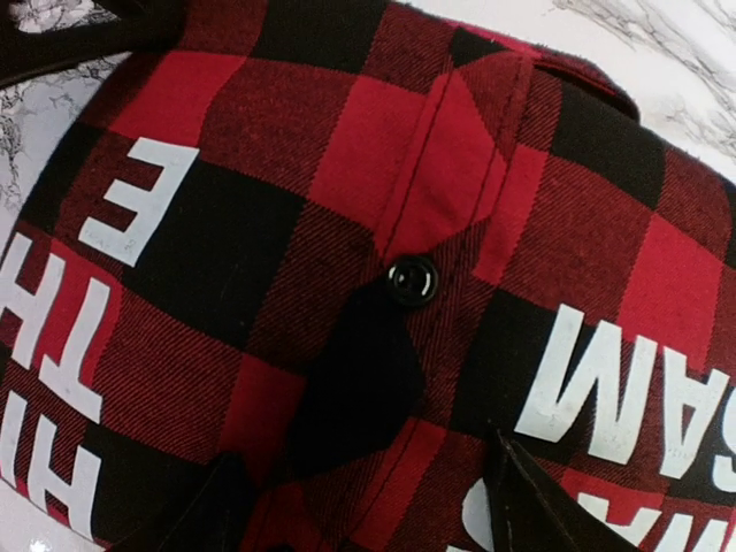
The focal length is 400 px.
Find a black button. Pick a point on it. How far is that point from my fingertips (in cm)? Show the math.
Where the fingertips would meet: at (362, 473), depth ≈ 9.4 cm
Black button: at (412, 280), depth ≈ 8.8 cm
Ahead = object depth - fingertip depth = 8.8 - 9.4 = -0.6 cm
Right of the fingertips ≈ 1.1 cm
Down from the fingertips ≈ -5.0 cm
Straight-line distance = sqrt(ahead^2 + right^2 + down^2) = sqrt((-0.6)^2 + 1.1^2 + (-5.0)^2) = 5.2 cm
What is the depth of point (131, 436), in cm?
8.3
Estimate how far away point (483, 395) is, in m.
0.087
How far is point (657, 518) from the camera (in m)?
0.079
